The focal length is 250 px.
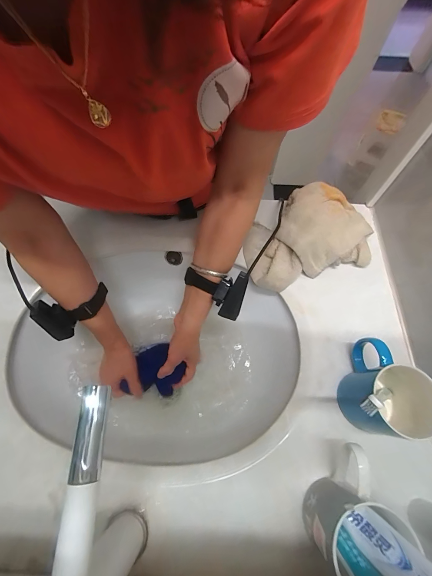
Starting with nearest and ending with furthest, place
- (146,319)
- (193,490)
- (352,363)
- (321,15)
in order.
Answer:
1. (321,15)
2. (193,490)
3. (352,363)
4. (146,319)

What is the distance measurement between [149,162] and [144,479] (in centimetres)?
39.1

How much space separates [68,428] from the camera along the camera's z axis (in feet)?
1.465

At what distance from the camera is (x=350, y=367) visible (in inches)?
15.55

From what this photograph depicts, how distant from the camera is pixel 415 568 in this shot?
0.229 meters

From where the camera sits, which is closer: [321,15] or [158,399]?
[321,15]

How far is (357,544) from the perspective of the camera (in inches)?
10.52

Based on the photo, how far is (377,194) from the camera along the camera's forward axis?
19.98 inches

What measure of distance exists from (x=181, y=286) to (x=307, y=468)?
1.247ft

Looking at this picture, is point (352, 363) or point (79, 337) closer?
point (352, 363)

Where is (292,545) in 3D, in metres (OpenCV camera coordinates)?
(0.095, 0.320, 0.315)

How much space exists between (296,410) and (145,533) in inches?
9.63

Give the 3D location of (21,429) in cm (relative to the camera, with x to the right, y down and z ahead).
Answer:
(-28.2, 20.6, 36.8)

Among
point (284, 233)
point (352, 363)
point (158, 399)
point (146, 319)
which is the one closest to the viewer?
point (352, 363)

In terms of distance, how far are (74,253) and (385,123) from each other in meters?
2.071

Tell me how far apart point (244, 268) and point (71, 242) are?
0.287 meters

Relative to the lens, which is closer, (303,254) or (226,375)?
(303,254)

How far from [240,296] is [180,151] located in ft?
0.696

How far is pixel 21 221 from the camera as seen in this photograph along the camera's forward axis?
11.72 inches

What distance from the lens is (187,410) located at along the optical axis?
0.495 meters

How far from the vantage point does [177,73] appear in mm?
159

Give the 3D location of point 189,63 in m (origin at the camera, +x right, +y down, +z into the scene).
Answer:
(-0.016, -0.137, 0.154)

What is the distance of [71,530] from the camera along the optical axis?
19.7cm
